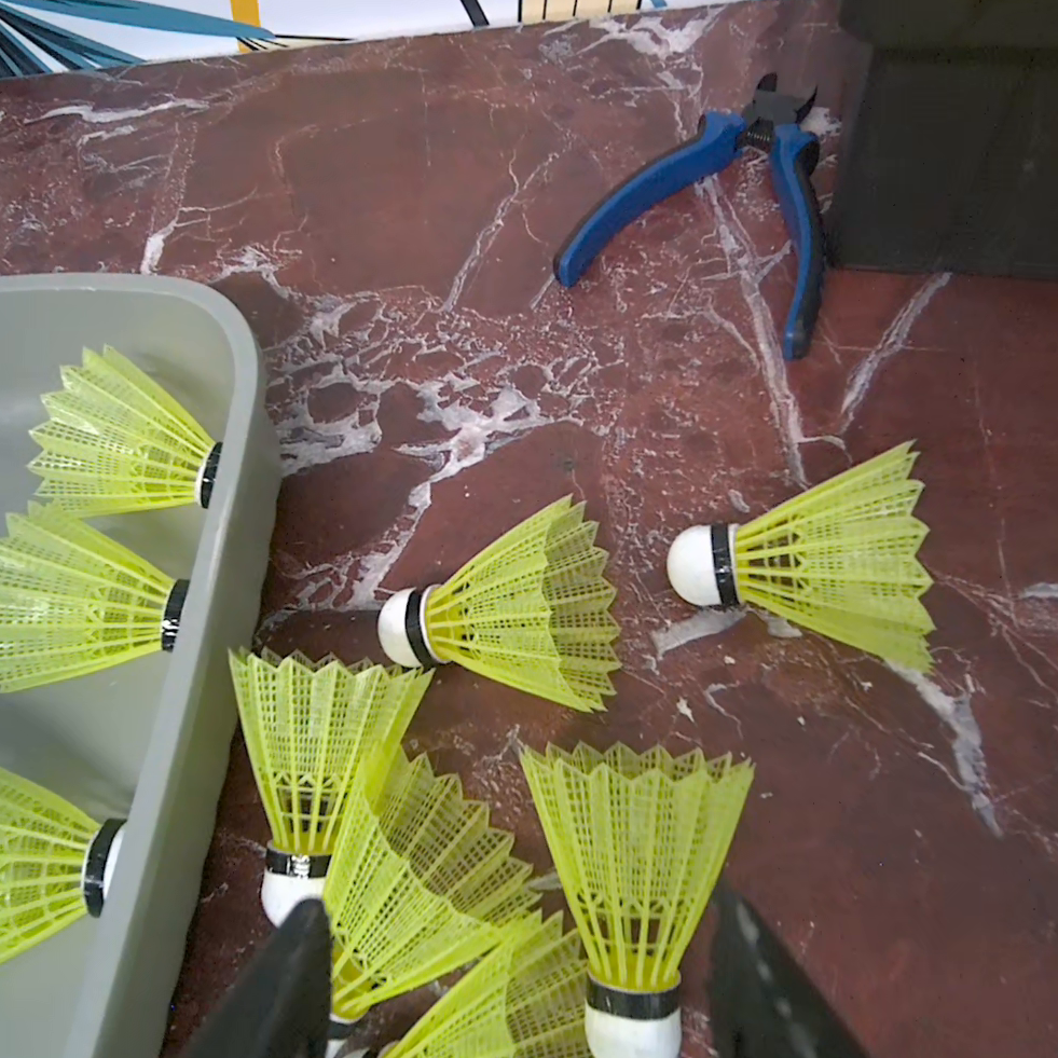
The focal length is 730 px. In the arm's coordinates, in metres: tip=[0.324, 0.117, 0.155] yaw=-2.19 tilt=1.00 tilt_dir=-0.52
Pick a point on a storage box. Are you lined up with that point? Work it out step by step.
Storage box: at (245, 509)
Going straight down, the gripper lands at: (584, 959)
Offset right in the image ≈ -0.111 m
Offset up in the image ≈ 0.127 m
Image right, in the arm's axes = (cos(yaw), sin(yaw)) = (cos(-2.19), sin(-2.19)) = (-0.580, -0.814)
Image up, in the arm's axes = (-sin(yaw), cos(yaw)) = (0.814, -0.580)
Move = offset right × image right + offset up × image up = -0.111 × (-0.580, -0.814) + 0.127 × (0.814, -0.580) = (0.168, 0.017) m
Goal = tip + move = (0.324, 0.117) + (0.168, 0.017) = (0.492, 0.134) m
Length of the move = √(0.168² + 0.017²) = 0.169 m
Lined up (within 0.02 m)? 0.169 ≥ 0.02, so no
